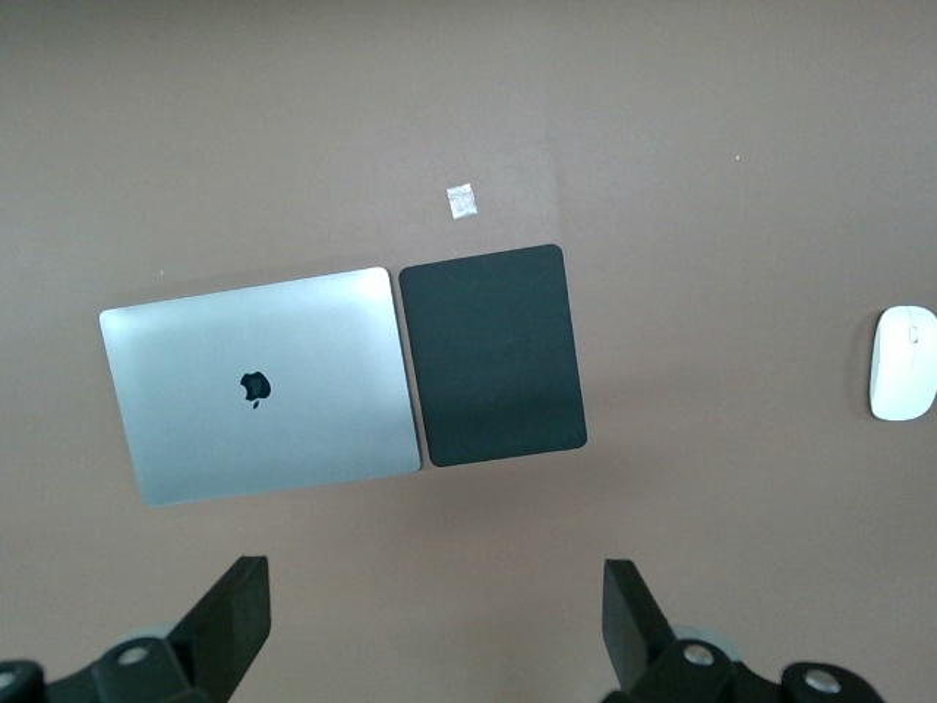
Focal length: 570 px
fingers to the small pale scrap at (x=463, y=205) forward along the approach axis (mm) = 402
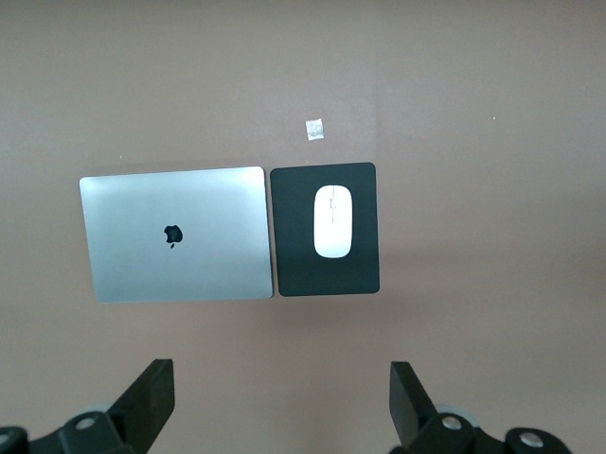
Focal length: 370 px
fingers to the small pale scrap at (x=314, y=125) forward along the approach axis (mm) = 408
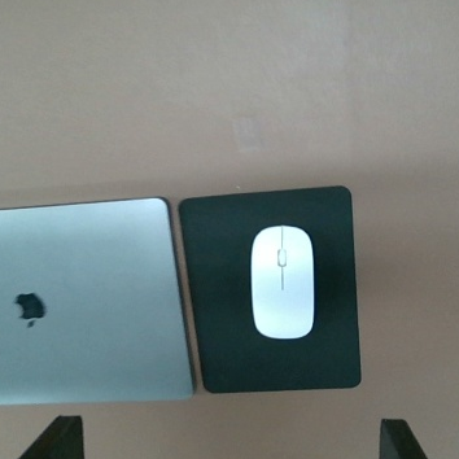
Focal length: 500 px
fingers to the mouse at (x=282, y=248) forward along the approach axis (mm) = 310
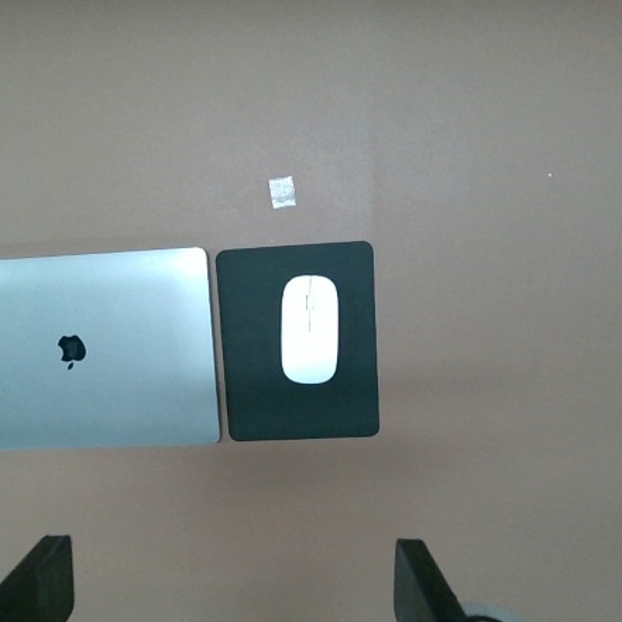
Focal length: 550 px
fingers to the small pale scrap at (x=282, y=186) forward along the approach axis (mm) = 408
